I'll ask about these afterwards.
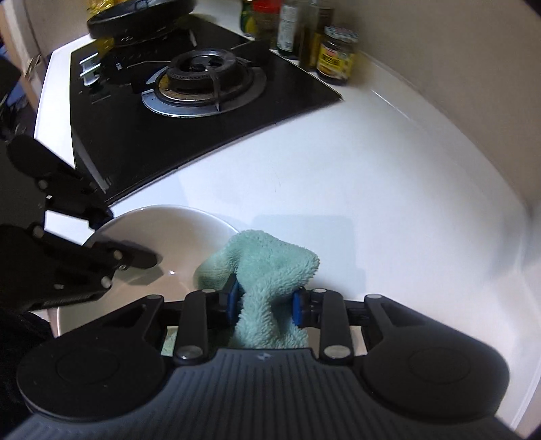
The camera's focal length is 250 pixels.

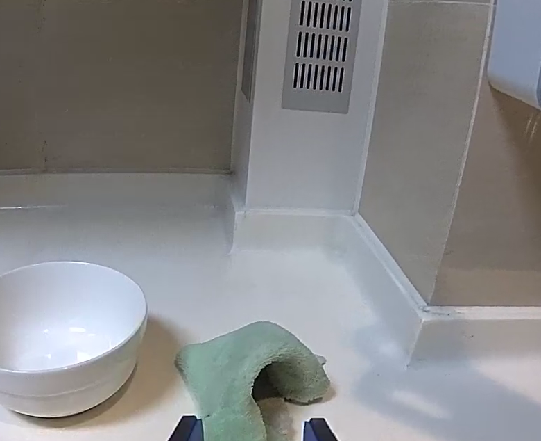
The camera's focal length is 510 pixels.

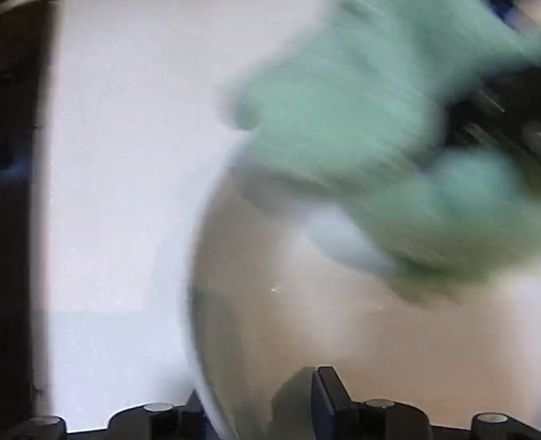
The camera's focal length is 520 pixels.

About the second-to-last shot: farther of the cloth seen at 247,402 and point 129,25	point 129,25
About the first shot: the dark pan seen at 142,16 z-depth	38.8 centimetres
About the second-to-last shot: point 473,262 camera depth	45.1 centimetres
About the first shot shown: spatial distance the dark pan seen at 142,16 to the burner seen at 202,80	32.1 centimetres
